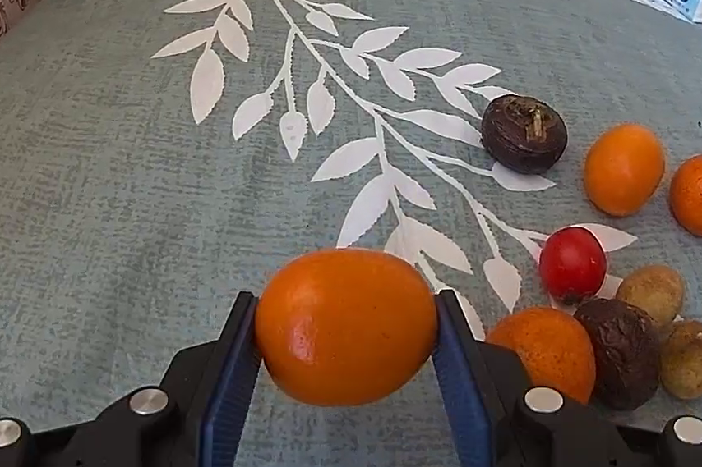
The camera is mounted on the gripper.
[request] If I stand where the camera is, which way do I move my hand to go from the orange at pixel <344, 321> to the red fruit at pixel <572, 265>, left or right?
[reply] right
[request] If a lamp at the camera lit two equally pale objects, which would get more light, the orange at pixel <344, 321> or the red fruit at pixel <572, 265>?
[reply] the orange
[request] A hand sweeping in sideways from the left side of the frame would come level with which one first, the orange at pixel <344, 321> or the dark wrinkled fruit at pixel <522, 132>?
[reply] the orange
